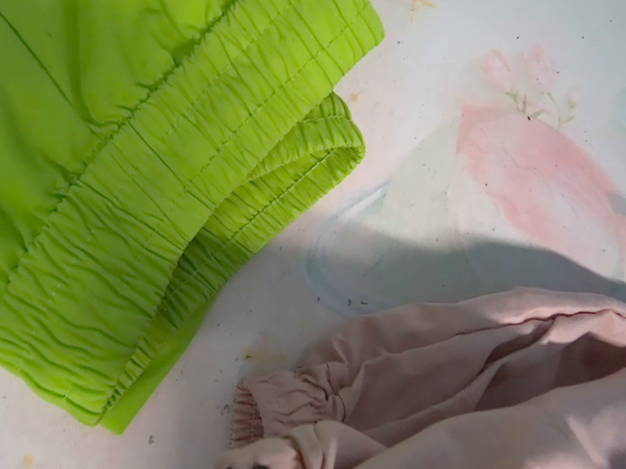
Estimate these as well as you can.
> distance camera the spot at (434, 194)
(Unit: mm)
It's roughly 245 mm from the lens.
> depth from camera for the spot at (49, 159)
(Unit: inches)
Maybe 4.7 in.
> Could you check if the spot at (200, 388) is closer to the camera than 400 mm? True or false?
True
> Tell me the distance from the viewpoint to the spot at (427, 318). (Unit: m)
About 0.217 m from the camera.
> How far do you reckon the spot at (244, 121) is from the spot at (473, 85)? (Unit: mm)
Looks like 176 mm.
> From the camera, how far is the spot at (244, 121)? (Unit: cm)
Around 15.1 cm.
